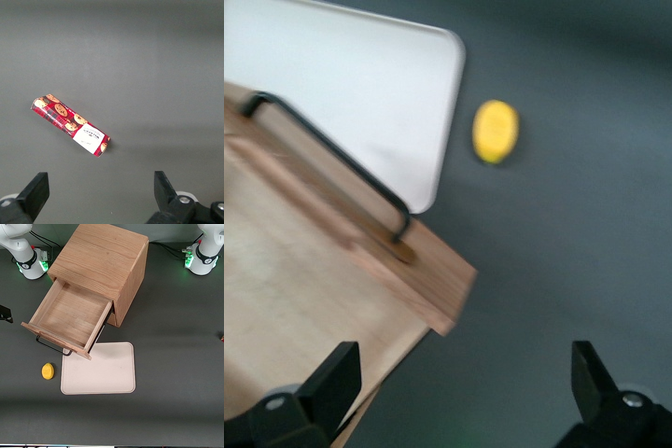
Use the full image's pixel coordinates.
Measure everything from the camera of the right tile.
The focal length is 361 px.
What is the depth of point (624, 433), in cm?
8.3
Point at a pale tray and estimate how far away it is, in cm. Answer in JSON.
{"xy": [351, 93], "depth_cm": 53.4}
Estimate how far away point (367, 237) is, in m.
0.263
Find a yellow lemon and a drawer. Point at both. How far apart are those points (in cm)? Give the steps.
Yellow lemon: pixel (496, 130), depth ≈ 48.9 cm
Drawer: pixel (284, 270), depth ≈ 38.2 cm
Offset across the image ≈ 29.1 cm
Depth offset = 48.9 - 38.2 = 10.7 cm
Total distance = √(offset across the image² + depth offset²) = √(29.1² + 10.7²) = 31.0 cm
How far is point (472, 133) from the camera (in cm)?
53.2
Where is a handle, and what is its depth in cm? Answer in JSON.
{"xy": [341, 157], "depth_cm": 29.1}
